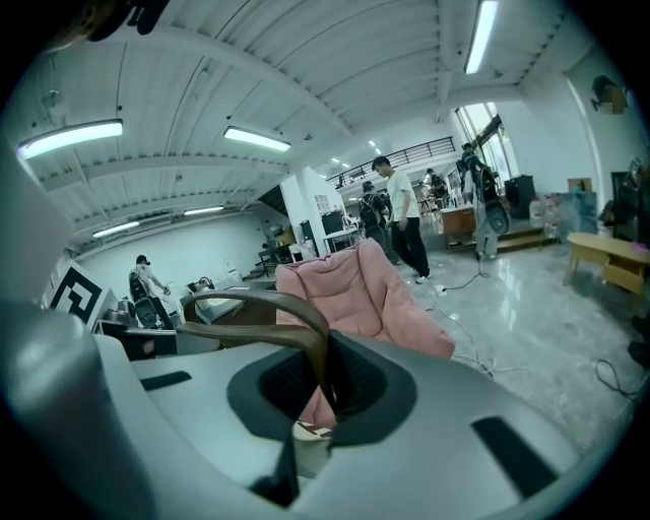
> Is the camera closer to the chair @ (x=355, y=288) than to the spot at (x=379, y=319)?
no
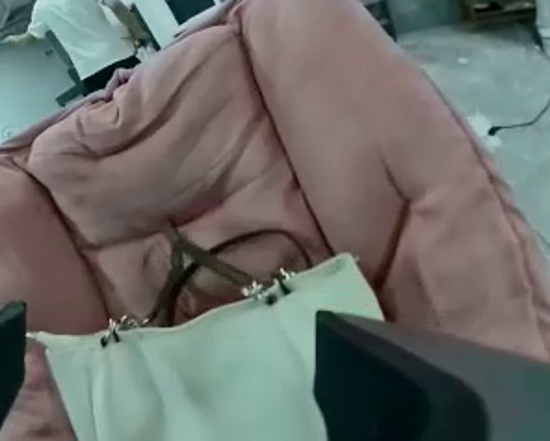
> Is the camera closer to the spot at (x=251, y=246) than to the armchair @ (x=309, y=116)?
no
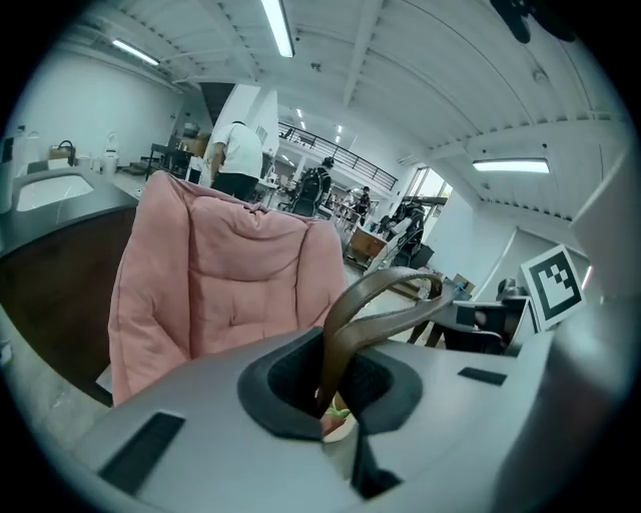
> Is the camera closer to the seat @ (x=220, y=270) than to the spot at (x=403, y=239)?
yes
